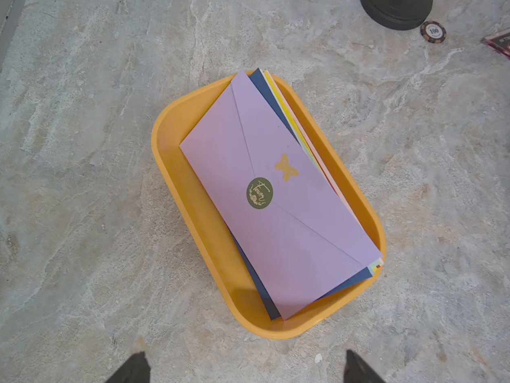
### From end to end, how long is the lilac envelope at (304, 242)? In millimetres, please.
210 millimetres

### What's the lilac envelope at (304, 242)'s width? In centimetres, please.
10.6 centimetres

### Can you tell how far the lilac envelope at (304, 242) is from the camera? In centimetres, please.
25.0 centimetres

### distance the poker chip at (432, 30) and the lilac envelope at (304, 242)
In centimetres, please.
40.5 centimetres

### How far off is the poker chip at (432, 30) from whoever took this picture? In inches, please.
16.5 inches

